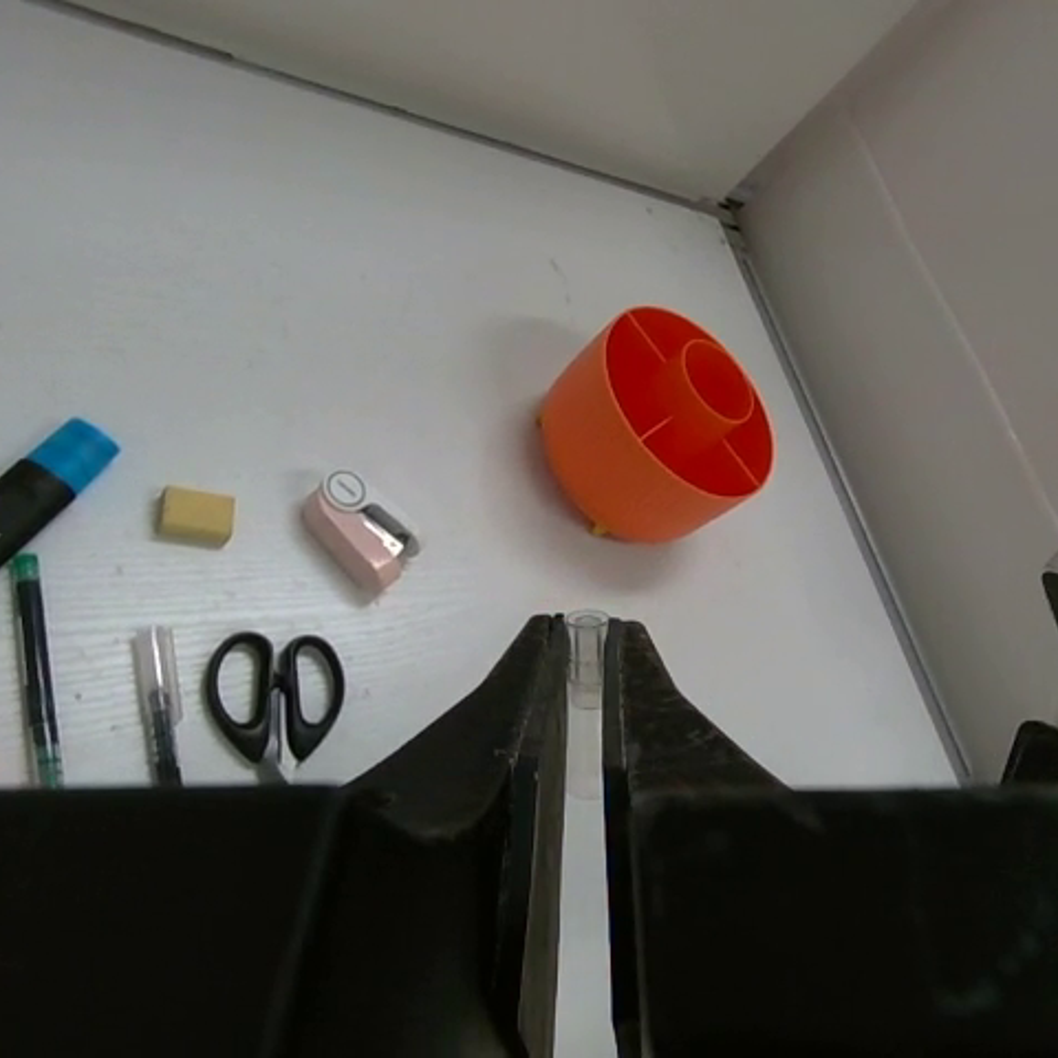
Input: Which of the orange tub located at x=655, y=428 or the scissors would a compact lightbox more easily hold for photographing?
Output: The scissors
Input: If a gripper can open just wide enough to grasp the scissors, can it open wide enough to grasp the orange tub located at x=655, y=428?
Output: No
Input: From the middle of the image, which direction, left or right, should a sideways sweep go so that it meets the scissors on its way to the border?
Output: Left
